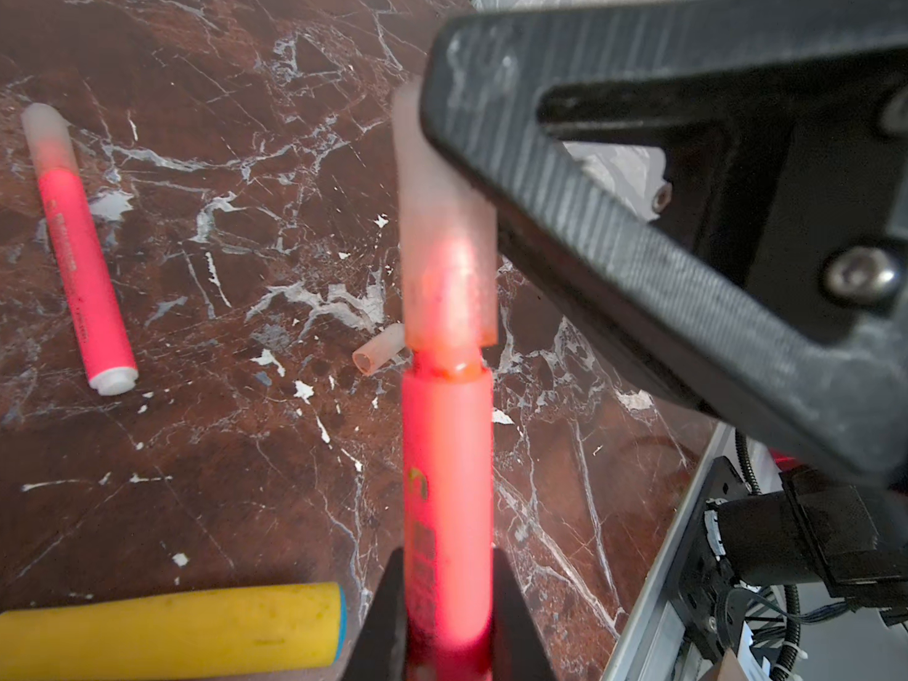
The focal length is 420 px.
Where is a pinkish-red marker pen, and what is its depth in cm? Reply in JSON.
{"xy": [103, 340], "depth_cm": 16.4}
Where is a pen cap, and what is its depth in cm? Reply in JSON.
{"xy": [45, 127], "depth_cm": 18.6}
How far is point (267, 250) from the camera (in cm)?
24.0
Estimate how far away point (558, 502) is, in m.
0.286
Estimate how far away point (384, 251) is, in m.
0.296
